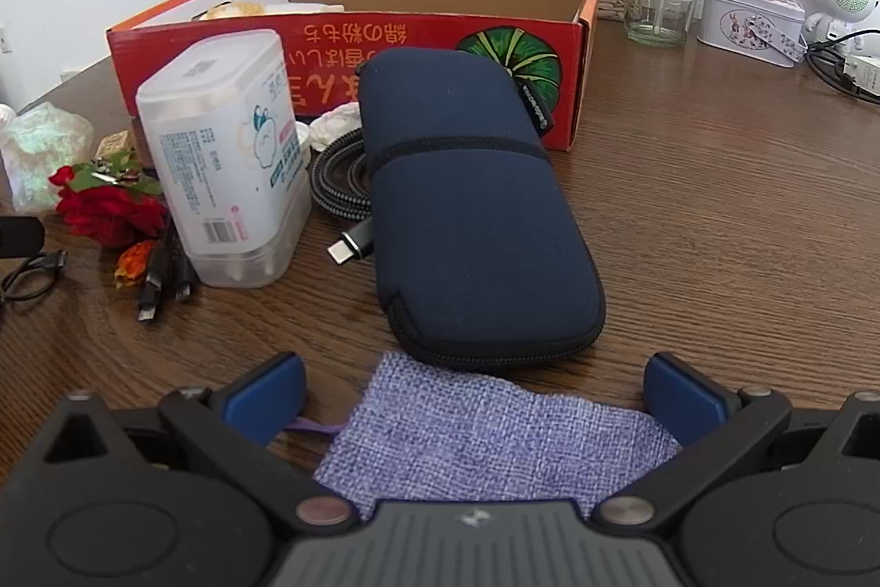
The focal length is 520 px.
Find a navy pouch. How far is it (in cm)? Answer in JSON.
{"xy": [485, 273], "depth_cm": 14.7}
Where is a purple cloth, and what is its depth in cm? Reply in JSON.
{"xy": [428, 433], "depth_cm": 13.3}
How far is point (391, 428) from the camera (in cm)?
13.2
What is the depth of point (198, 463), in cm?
6.8
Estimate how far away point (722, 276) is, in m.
0.194
